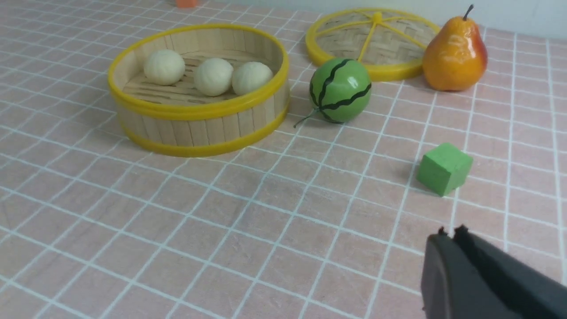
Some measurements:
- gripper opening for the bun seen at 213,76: 4.9 cm
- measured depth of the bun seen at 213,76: 49.1 cm
